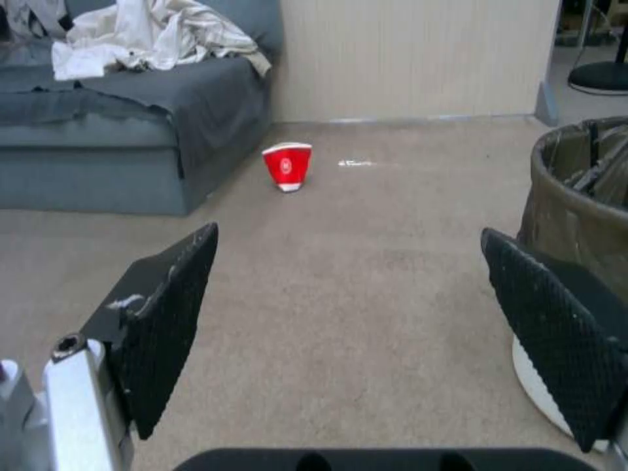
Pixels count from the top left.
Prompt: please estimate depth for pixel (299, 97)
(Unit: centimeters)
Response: Roughly 145.2 centimeters from the viewpoint.

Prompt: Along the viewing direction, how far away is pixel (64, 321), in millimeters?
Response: The camera is 580 millimeters from pixel (64, 321).

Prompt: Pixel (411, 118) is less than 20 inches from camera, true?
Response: no

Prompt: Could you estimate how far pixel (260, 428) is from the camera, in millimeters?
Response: Somewhere near 409 millimeters.

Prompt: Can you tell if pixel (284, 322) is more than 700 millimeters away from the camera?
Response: no

